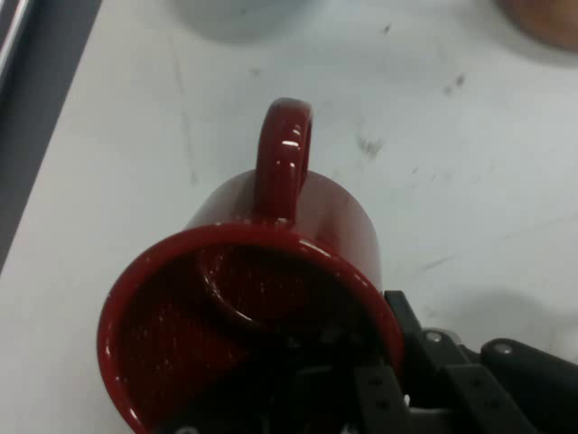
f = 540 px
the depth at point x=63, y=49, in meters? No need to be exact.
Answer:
0.49 m
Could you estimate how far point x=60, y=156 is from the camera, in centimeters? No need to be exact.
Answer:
48 cm
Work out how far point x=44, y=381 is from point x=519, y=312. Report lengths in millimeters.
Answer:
380 mm
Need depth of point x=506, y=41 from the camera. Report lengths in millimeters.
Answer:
426 mm
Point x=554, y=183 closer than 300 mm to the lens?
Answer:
nope
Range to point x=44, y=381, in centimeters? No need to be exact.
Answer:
46 cm
